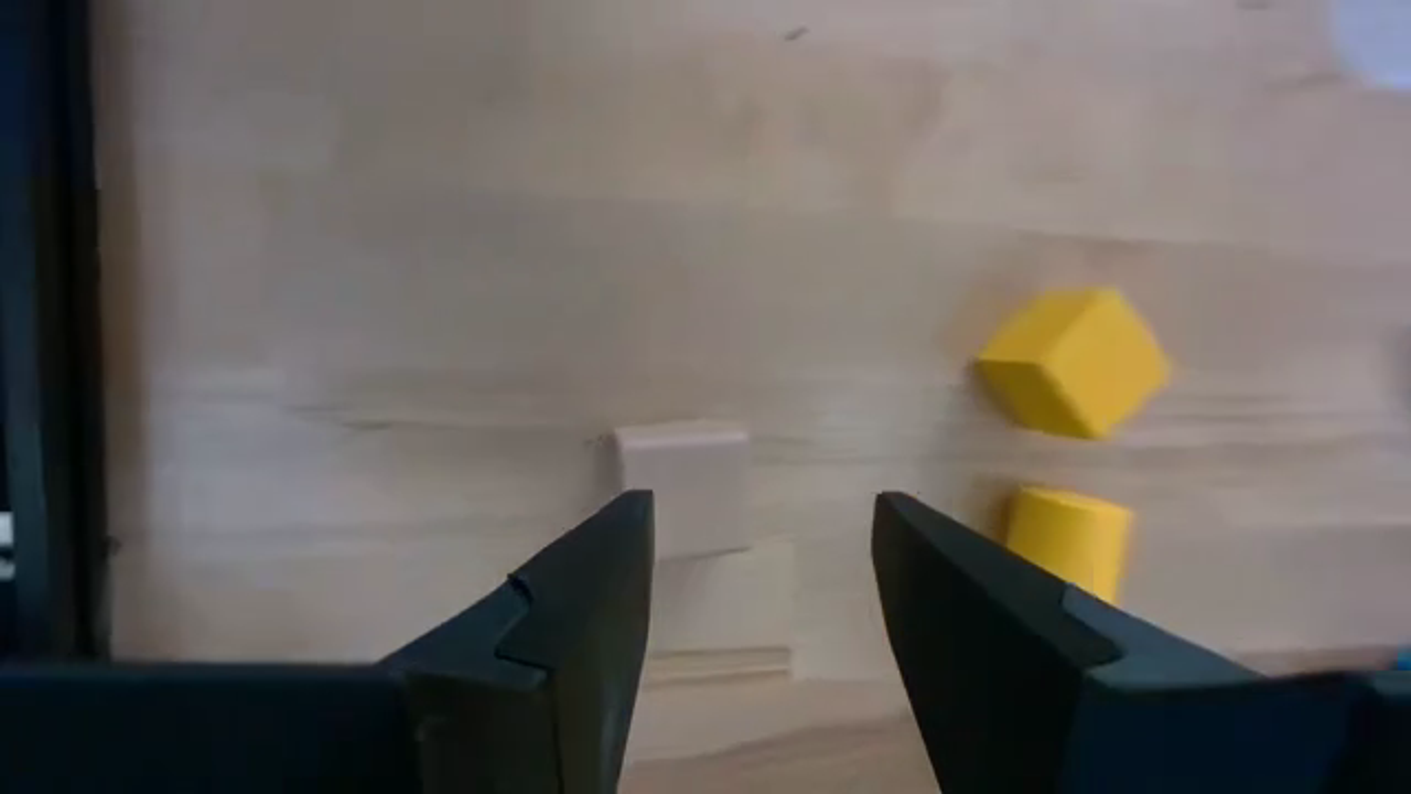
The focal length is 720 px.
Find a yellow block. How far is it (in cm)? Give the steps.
Pixel: (1070, 365)
Edges: (1009, 415), (1137, 313)
Size in the image = √((1137 - 1009)² + (415 - 313)²) = 164 px
True size ≈ 4.3 cm
Distance from the camera = focal length · true size / size in the image = 720 · 4.3 / 164 = 18.9 cm
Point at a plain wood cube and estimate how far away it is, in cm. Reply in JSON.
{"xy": [684, 459], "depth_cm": 18.6}
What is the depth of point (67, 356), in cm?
16.0
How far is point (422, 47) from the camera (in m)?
0.171
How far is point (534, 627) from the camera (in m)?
0.065
